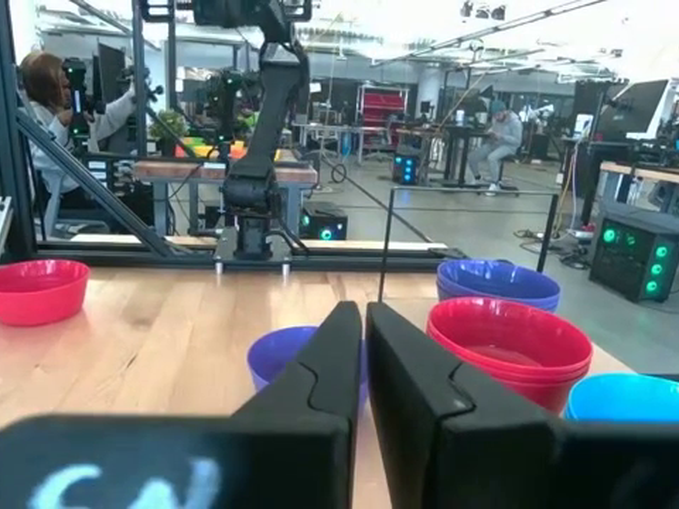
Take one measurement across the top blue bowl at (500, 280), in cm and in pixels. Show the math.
Actual size: about 12.6 cm
Edge pixels: (439, 269), (559, 289)
Apparent size = sqrt((559 - 439)^2 + (289 - 269)^2) = 122 px
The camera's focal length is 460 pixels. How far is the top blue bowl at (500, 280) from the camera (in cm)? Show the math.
Depth = focal length * actual size / apparent size = 460 * 12.6 / 122 = 47.5 cm
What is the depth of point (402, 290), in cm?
76.7
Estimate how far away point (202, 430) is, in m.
0.035
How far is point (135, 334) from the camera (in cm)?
59.9
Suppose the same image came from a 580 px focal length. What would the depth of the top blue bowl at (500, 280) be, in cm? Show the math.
Depth = focal length * actual size / apparent size = 580 * 12.6 / 122 = 59.9 cm
